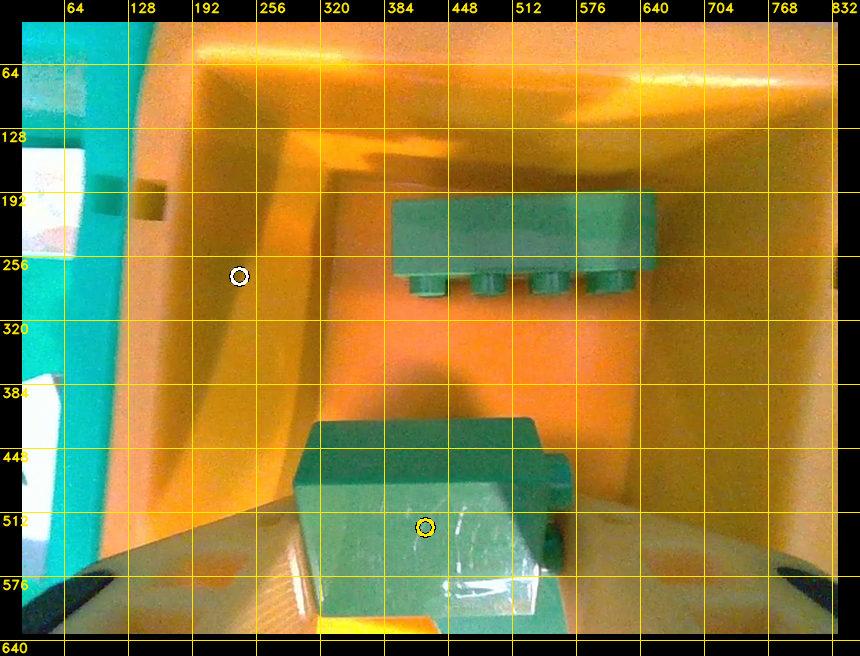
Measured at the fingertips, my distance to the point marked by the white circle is 6.4 cm.
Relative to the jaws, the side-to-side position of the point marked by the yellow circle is 0.2 cm left.
